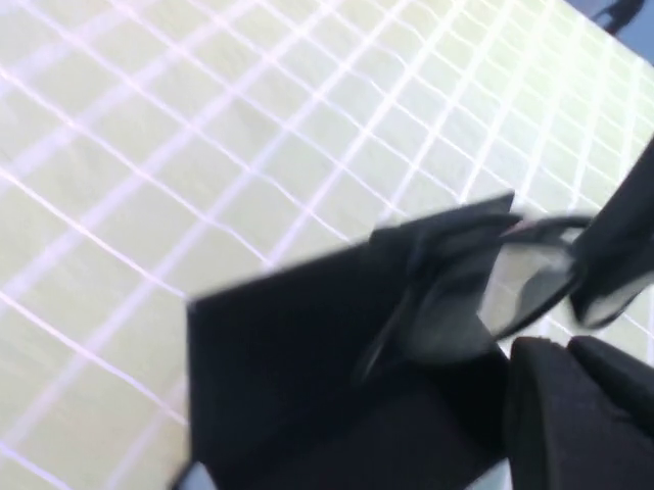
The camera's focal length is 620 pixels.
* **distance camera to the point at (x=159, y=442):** 24.7cm
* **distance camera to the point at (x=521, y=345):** 10.8cm
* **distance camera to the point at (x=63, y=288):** 26.5cm
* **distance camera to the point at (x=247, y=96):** 38.7cm
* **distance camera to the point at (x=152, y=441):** 24.6cm
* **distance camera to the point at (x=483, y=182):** 43.6cm
